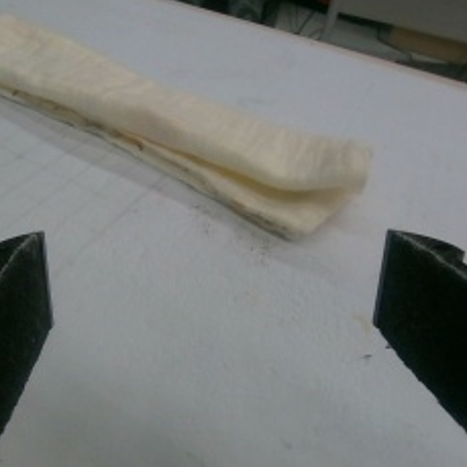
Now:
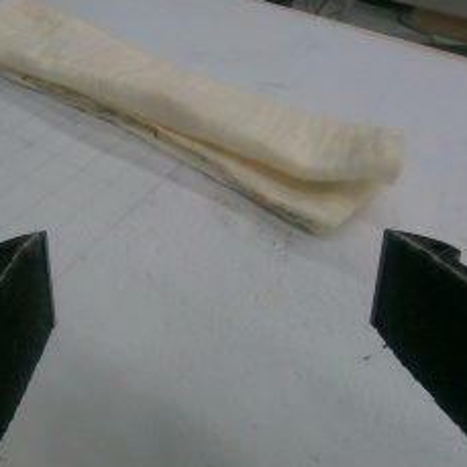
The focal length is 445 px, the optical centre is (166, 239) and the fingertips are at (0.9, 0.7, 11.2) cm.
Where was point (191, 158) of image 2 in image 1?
[173, 170]
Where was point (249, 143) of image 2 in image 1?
[229, 155]
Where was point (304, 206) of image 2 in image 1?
[280, 214]
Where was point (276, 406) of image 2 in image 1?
[252, 400]
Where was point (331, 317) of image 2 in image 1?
[304, 317]
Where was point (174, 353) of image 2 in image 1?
[157, 351]
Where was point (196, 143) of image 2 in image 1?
[179, 156]
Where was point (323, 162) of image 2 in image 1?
[297, 172]
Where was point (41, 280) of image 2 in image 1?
[39, 281]
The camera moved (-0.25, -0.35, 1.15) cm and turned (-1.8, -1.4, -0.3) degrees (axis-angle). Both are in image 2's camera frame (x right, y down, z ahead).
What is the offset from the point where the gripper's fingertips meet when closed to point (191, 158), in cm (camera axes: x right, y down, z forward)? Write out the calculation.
Match in image 1: (173, 170)
Lens distortion: small
With the camera's turn undone = (173, 170) rotated by (1.8, 1.4, 0.3) degrees = (184, 156)
Disparity in x = 184 - 191 = -7 px, too small to triangulate
Estimated depth: about 24.5 cm
Right of the camera = (x - centre x) * depth / focal length = (191 - 166) * 24.5 / 445 = 1.4 cm
Down from the camera = (y - centre y) * depth / focal length = (158 - 239) * 24.5 / 445 = -4.5 cm
From the fingertips = (right, down, depth) - fingertips = (1.4, -4.5, 24.5) - (0.9, 0.7, 11.2) = (0.5, -5.2, 13.3) cm
Between the fingers? no
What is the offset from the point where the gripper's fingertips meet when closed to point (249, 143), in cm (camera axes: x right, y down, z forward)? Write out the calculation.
Match in image 1: (229, 155)
Lens distortion: small
With the camera's turn undone = (229, 155) rotated by (1.8, 1.4, 0.3) degrees = (241, 140)
Disparity in x = 241 - 249 = -8 px, too small to triangulate
Estimated depth: about 22.1 cm
Right of the camera = (x - centre x) * depth / focal length = (249 - 166) * 22.1 / 445 = 4.1 cm
Down from the camera = (y - centre y) * depth / focal length = (143 - 239) * 22.1 / 445 = -4.8 cm
From the fingertips = (right, down, depth) - fingertips = (4.1, -4.8, 22.1) - (0.9, 0.7, 11.2) = (3.2, -5.5, 10.9) cm
Between the fingers? no
